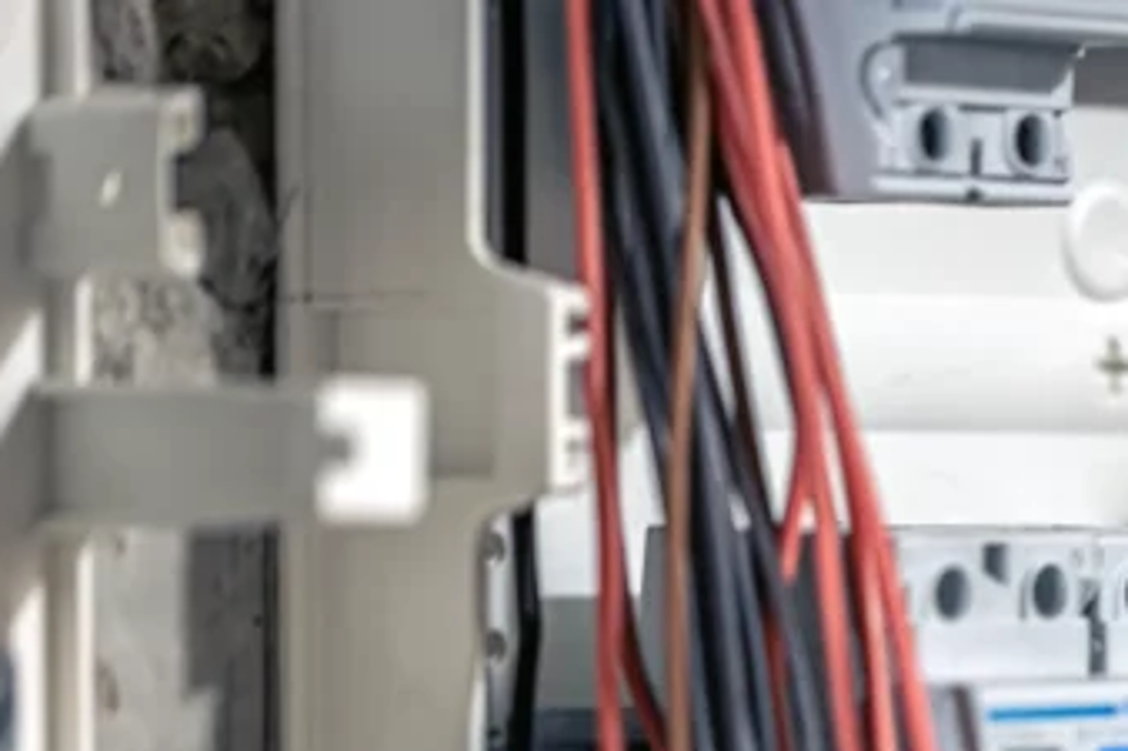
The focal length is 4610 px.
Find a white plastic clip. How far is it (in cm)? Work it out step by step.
Position in the image: (111, 185)
Endpoints: (111, 275), (115, 91)
Size in pixels = √((115 - 111)² + (275 - 91)²) = 184 px
Physical size ≈ 2.5 cm
Depth = focal length · physical size / size in pixels = 4610 · 2.5 / 184 = 62.6 cm
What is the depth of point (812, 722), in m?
0.67
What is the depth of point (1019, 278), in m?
0.81
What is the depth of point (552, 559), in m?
0.76
